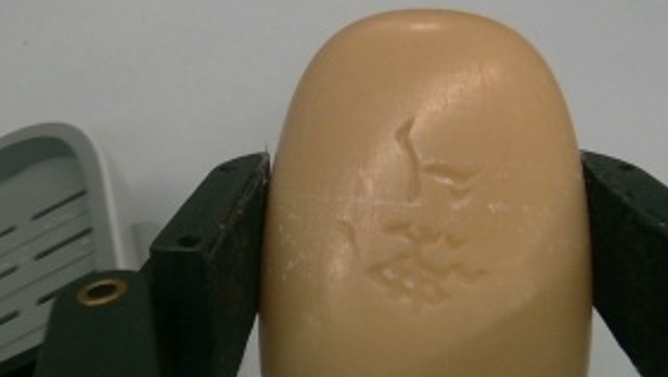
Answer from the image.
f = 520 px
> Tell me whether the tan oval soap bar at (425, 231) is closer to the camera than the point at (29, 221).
Yes
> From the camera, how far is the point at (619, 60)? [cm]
27.1 centimeters
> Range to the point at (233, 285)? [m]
0.078 meters
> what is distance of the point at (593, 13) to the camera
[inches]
11.5 inches
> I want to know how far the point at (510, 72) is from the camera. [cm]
8.8 centimeters
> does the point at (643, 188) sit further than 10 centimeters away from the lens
No
